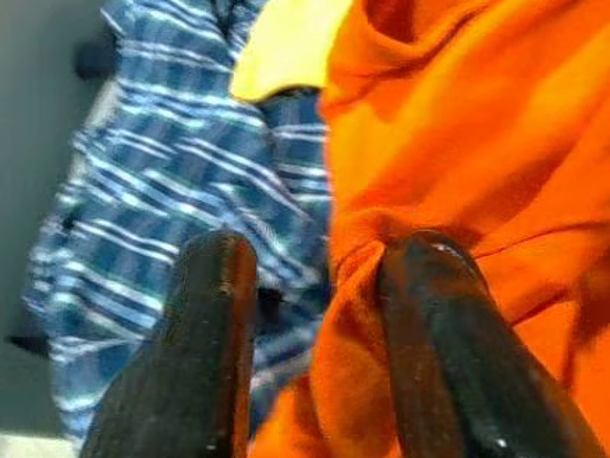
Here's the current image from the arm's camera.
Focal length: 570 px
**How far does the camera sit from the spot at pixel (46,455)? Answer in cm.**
83.0

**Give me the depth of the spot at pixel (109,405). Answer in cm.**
6.3

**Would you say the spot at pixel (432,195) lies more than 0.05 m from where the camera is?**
yes

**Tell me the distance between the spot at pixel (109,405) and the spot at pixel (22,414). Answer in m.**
0.186

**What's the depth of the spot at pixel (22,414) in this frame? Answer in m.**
0.217

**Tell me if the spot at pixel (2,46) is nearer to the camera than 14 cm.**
no

